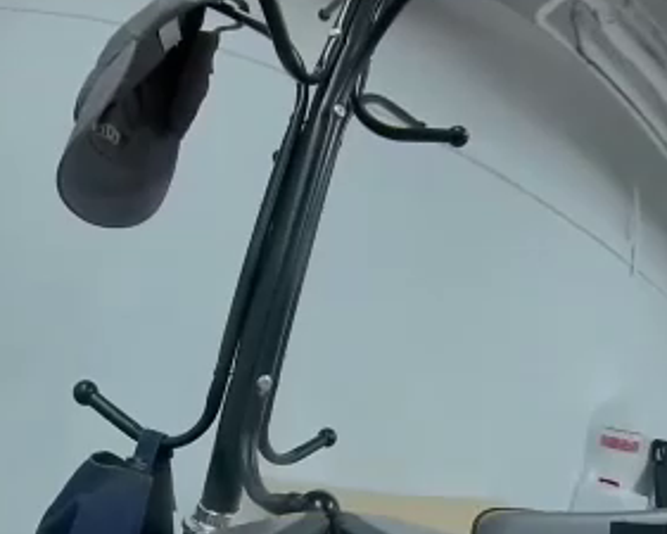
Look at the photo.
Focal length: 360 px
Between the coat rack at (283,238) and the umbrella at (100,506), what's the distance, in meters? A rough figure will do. 0.26 m
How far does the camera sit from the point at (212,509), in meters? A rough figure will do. 0.23 m
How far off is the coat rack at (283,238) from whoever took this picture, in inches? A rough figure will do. 12 in
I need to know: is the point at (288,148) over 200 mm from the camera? Yes
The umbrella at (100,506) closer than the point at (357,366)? Yes
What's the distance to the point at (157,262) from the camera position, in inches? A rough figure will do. 42 in
